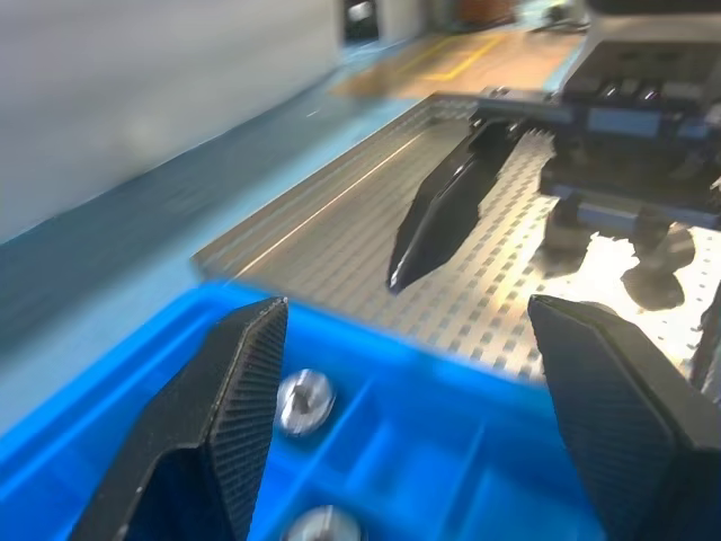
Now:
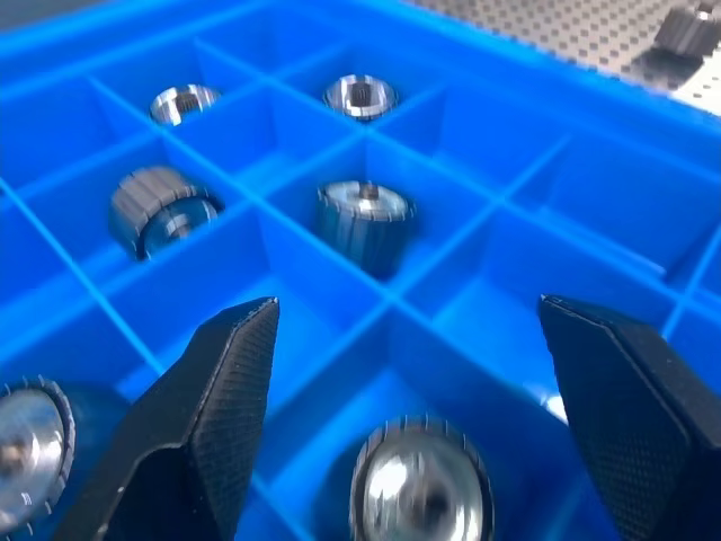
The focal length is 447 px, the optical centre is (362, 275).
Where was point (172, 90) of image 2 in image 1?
hidden
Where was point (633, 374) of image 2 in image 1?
on the gripper
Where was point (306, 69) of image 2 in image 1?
hidden
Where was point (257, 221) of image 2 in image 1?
out of view
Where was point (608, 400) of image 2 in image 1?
on the gripper
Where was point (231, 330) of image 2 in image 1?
on the gripper
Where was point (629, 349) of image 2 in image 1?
on the gripper
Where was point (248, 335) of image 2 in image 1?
on the gripper
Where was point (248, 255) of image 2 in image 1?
out of view
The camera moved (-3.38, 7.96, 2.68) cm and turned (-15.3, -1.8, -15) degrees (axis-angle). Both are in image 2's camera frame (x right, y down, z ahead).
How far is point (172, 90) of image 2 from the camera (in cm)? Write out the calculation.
Same point in image 1: hidden, so can't triangulate
Depth ≈ 19.0 cm
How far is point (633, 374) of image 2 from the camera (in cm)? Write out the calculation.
Same point in image 1: it moves with the camera, so can't triangulate
Depth ≈ 6.9 cm
